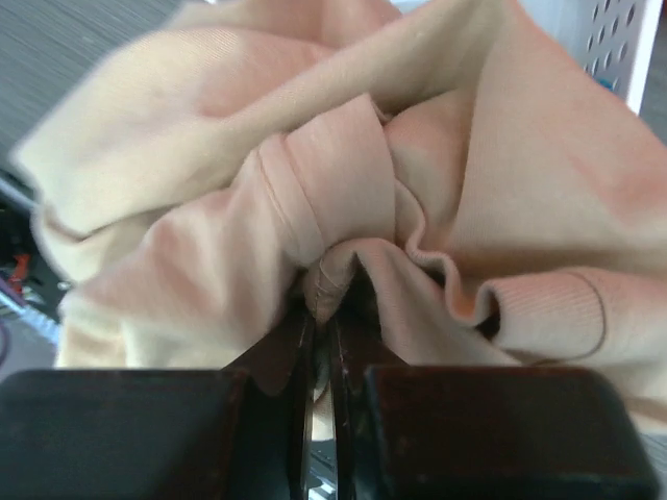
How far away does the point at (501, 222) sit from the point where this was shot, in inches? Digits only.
4.0
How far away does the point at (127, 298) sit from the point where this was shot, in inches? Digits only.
3.9
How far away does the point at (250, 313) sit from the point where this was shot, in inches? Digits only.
4.0
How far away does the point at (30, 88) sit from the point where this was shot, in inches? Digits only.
14.1
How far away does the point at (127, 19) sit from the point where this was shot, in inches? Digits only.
12.5
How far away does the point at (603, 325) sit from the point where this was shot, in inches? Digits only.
3.5
